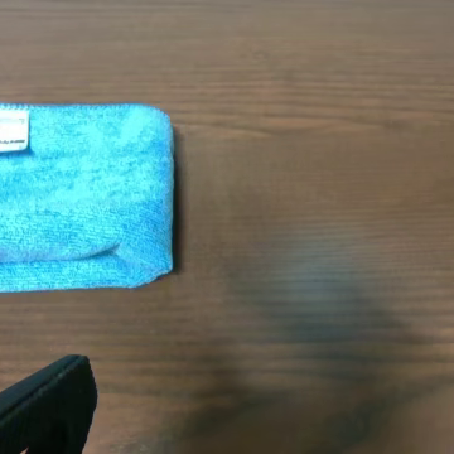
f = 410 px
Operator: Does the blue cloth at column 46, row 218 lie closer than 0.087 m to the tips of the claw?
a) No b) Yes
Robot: a) No
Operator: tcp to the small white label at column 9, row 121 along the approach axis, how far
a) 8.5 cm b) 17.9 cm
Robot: b) 17.9 cm
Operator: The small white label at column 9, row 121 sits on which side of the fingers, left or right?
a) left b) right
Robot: a) left
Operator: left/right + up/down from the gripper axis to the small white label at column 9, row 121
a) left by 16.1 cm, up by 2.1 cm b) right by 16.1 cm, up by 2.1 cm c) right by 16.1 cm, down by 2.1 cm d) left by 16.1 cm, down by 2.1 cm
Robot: a) left by 16.1 cm, up by 2.1 cm
